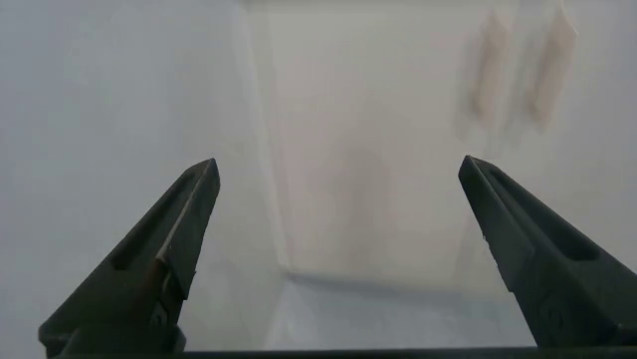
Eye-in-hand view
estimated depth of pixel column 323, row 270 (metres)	0.789
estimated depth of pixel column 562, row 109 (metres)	0.491
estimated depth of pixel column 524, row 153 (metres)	0.540
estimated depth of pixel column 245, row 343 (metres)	0.663
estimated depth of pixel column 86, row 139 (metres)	0.305
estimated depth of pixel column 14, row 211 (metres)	0.258
